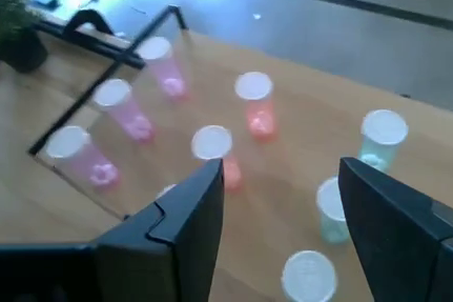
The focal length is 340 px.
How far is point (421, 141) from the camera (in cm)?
27.6
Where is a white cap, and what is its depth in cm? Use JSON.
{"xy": [309, 276], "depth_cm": 17.4}
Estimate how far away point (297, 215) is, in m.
0.256
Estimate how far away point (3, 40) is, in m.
0.507
